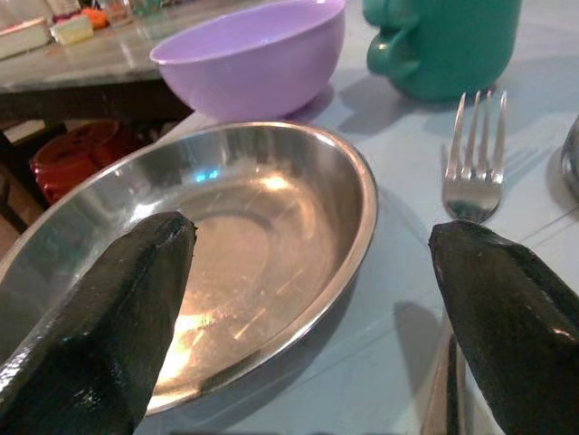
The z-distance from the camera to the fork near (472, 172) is 7 in.
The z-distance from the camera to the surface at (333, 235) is 6 in.
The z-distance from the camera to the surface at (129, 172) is 8 in.
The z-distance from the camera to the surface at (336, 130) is 9 in.
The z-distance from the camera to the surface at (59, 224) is 7 in.
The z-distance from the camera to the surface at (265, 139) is 8 in.
